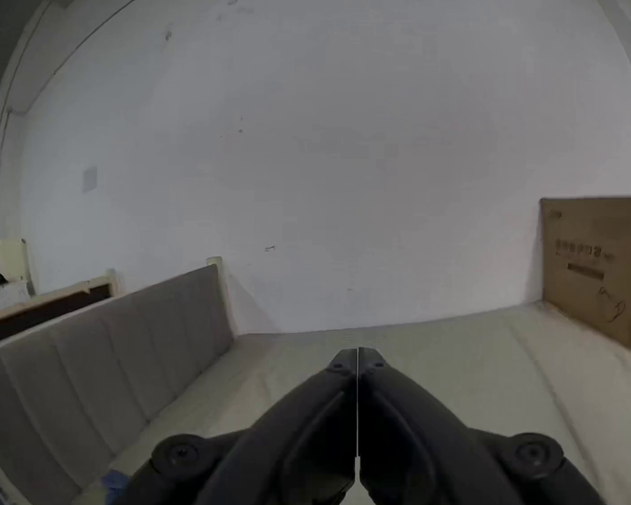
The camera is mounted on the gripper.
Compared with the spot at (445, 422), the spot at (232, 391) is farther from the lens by 65.0 cm.
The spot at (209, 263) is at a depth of 113.6 cm.
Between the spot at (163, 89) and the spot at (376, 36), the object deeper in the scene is the spot at (163, 89).
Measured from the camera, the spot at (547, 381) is 41.5 cm away.
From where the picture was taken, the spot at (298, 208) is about 104.8 cm away.
